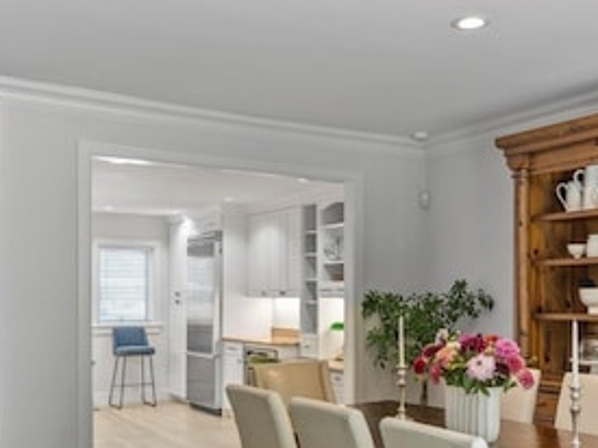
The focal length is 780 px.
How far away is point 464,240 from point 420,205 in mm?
556

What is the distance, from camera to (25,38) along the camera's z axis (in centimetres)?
397

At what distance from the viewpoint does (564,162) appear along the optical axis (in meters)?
4.65

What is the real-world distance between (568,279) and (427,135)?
1.64 m

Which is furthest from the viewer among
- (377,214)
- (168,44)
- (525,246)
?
(377,214)

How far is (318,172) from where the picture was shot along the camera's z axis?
19.1 feet

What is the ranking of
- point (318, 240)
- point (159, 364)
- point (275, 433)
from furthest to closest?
point (159, 364)
point (318, 240)
point (275, 433)

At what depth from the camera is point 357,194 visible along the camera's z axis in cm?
602

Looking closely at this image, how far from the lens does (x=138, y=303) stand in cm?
1032

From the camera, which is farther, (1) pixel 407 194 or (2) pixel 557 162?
(1) pixel 407 194

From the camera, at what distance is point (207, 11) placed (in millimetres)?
3545

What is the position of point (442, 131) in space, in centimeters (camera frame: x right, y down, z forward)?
(108, -68, 585)

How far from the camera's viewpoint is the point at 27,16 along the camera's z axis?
3.67 metres

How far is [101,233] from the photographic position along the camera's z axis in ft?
33.2

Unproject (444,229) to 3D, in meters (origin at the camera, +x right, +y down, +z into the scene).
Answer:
(1.15, 0.05, 6.04)

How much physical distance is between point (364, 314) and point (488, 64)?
2.36m

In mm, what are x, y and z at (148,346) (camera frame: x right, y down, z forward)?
(-1829, 1532, 9731)

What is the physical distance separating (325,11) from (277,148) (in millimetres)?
2236

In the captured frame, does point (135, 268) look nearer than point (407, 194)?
No

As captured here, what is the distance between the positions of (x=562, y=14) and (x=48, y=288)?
3259 millimetres

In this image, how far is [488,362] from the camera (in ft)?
9.20

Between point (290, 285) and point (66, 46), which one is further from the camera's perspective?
point (290, 285)

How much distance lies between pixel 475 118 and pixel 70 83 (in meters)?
2.62
